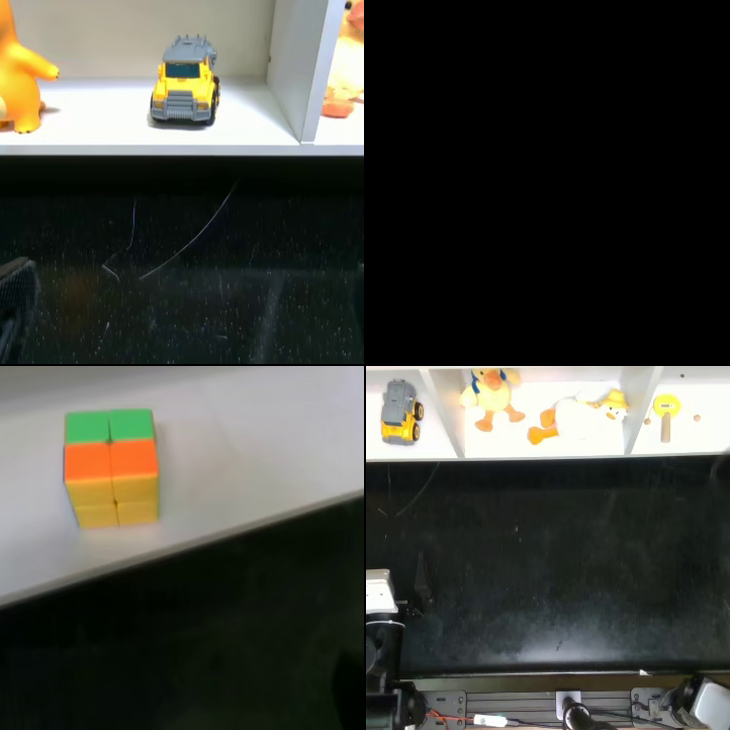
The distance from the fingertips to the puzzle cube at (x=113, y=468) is 4 inches.
